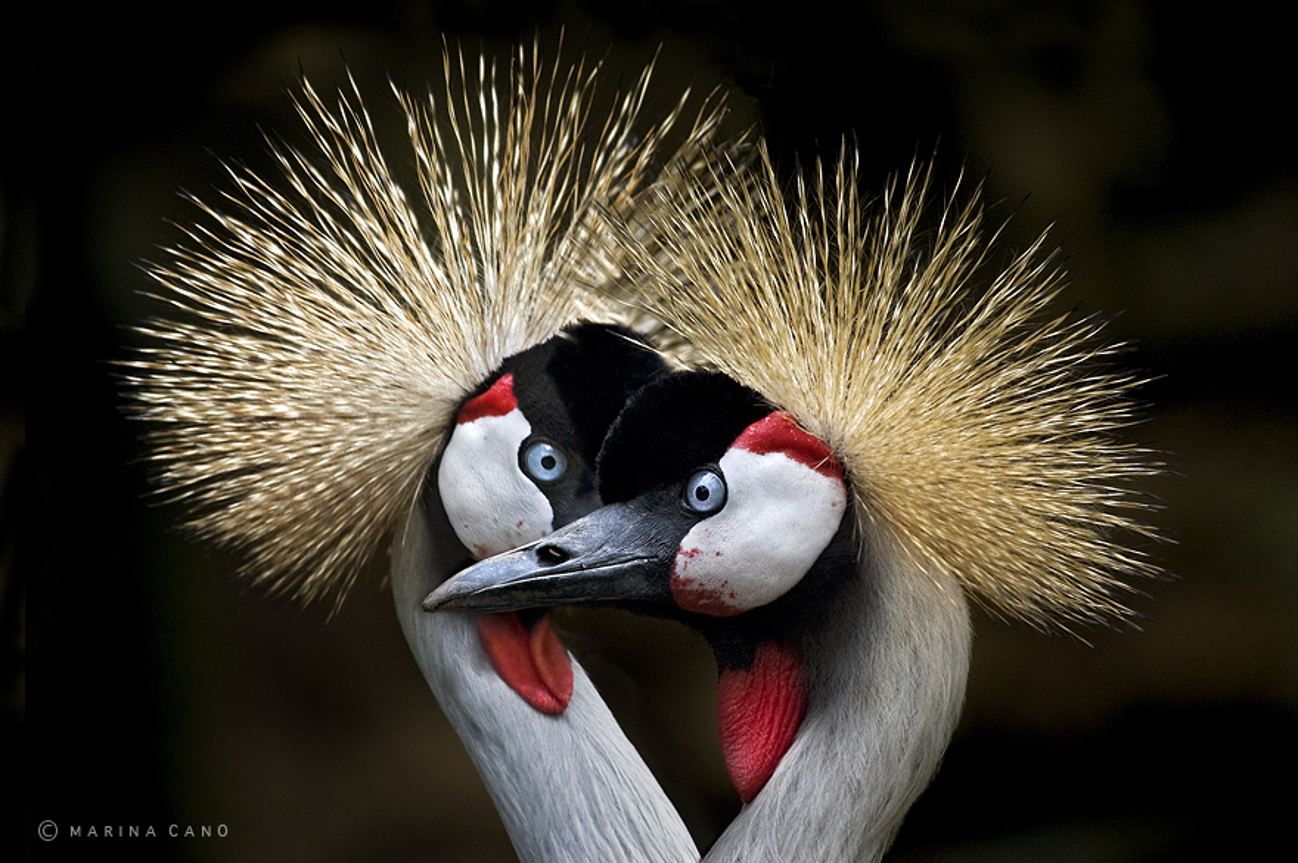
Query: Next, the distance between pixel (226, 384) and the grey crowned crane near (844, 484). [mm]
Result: ~172 millimetres
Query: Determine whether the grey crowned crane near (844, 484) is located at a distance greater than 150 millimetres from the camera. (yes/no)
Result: Yes
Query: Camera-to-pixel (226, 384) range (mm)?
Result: ~400 millimetres
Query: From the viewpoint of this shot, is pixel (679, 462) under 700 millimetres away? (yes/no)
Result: Yes
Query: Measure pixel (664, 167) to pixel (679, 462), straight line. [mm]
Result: ~101 millimetres
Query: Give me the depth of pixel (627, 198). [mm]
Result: ~420 millimetres
